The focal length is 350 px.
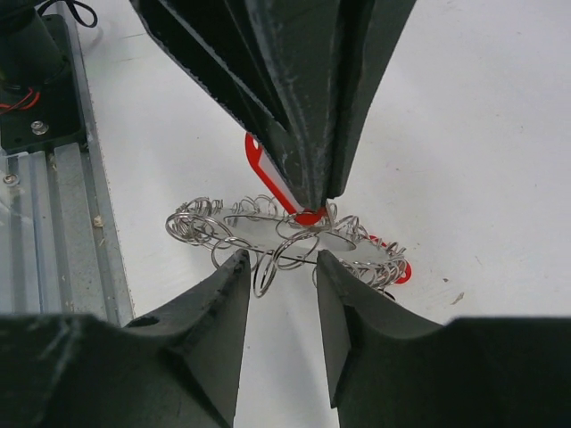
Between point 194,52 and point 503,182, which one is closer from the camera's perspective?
point 194,52

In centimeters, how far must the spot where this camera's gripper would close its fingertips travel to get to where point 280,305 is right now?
12.0

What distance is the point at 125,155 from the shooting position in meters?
0.320

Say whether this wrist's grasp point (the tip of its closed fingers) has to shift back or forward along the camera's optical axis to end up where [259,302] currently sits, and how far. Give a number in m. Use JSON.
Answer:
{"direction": "forward", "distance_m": 0.110}

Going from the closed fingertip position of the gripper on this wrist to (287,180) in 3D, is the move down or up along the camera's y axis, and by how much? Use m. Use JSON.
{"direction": "up", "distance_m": 0.030}

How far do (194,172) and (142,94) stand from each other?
0.119 meters

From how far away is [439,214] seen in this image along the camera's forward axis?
30.6 cm

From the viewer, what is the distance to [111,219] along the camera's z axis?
11.39 inches

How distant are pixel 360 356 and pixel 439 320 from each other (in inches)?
8.90

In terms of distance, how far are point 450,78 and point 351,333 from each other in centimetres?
41.1

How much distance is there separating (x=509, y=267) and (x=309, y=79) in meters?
0.288

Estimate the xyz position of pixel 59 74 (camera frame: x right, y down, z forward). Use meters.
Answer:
(-0.233, -0.146, 0.352)

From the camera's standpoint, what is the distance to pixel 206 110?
35.2 centimetres

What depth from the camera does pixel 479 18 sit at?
0.457 m

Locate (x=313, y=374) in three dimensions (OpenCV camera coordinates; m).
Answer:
(0.018, 0.109, 0.237)

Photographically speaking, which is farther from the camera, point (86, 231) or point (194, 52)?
point (86, 231)

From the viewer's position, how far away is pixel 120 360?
0.039 meters

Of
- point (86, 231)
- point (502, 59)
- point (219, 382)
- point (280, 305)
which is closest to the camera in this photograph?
point (219, 382)

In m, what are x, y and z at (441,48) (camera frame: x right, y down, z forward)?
(0.189, -0.206, 0.421)

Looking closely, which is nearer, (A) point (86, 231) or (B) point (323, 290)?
(B) point (323, 290)

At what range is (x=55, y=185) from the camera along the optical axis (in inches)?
11.94

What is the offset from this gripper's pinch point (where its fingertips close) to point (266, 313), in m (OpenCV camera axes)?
(-0.014, 0.054, 0.106)

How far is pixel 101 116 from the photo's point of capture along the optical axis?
1.120ft

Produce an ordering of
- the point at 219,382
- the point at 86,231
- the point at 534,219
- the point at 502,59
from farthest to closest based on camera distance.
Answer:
1. the point at 502,59
2. the point at 534,219
3. the point at 86,231
4. the point at 219,382

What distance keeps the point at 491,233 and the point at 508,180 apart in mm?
66

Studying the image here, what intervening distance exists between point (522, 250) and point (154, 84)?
38.7cm

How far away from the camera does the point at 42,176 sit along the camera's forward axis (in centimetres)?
30.7
